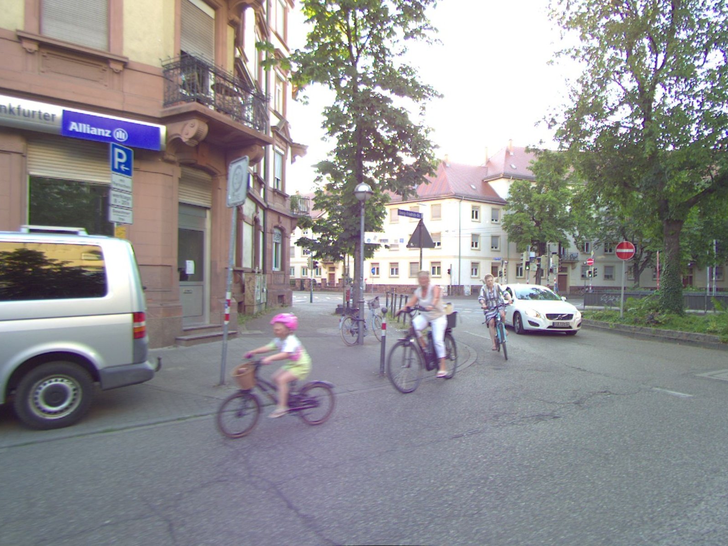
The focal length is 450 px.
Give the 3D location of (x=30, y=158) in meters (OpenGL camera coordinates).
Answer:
(-6.05, 2.00, -8.47)

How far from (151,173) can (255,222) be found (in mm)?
10416

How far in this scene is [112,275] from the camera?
5035 millimetres

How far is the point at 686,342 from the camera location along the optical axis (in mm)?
10822

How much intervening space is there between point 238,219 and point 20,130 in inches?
327

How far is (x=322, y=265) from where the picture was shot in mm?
65745

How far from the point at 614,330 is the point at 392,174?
28.4 ft

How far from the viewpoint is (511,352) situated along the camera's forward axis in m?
8.98

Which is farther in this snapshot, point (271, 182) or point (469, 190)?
point (469, 190)

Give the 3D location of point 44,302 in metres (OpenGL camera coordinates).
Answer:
(-3.20, -0.29, -4.67)

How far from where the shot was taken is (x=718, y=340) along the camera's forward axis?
10.7 m

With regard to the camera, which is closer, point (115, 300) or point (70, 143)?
point (115, 300)

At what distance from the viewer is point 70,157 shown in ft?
28.9

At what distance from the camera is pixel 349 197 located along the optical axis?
40.2 ft

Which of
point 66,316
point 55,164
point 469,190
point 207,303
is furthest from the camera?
point 469,190

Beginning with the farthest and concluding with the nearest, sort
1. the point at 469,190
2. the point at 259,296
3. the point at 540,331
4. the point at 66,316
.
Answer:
the point at 469,190
the point at 259,296
the point at 540,331
the point at 66,316

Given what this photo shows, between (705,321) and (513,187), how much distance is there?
38.5 m

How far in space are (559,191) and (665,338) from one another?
34536 millimetres

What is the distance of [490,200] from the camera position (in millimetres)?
50249

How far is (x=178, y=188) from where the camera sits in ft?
33.2

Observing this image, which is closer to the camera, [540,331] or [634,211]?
[540,331]

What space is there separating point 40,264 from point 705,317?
1430cm

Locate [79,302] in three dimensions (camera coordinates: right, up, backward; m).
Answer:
(-2.97, -0.30, -4.85)
